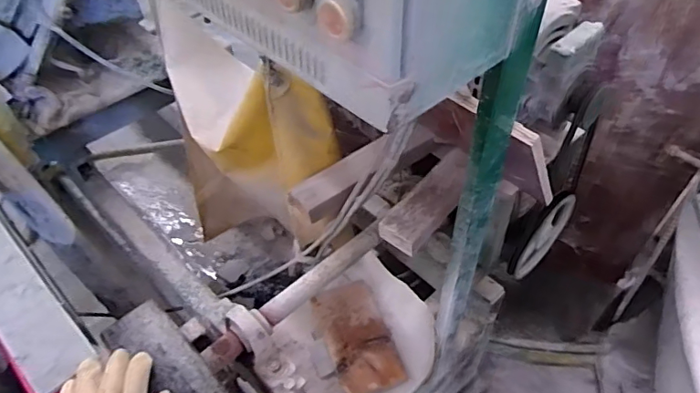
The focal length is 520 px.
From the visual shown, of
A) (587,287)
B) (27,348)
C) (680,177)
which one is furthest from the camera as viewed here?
(587,287)

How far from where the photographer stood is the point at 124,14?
3.994 ft

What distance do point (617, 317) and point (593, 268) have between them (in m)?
0.157

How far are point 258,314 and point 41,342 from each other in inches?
11.13

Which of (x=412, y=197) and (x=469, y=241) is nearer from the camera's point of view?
(x=469, y=241)

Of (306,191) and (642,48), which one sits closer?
(306,191)

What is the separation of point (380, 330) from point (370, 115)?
0.701 meters

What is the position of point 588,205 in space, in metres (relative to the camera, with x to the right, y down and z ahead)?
(0.653, 0.025, 1.353)

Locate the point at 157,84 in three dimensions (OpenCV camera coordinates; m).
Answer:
(-0.405, -0.239, 1.170)

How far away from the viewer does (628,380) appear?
123.6 cm

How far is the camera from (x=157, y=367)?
0.679m

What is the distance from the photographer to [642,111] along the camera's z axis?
1.055 m

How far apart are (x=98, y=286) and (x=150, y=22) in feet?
1.957

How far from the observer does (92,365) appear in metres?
0.657

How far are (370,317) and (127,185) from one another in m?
1.059

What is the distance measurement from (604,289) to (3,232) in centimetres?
146.6

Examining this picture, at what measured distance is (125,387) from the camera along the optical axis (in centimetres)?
63.6

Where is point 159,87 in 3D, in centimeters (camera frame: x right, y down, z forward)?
(-40.2, -23.3, 117.1)

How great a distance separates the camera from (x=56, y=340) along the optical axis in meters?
0.679

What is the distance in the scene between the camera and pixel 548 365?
1.355m

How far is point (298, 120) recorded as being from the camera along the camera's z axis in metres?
0.866

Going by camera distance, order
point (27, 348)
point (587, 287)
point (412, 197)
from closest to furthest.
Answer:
point (27, 348)
point (412, 197)
point (587, 287)

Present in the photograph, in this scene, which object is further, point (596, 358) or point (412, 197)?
point (596, 358)
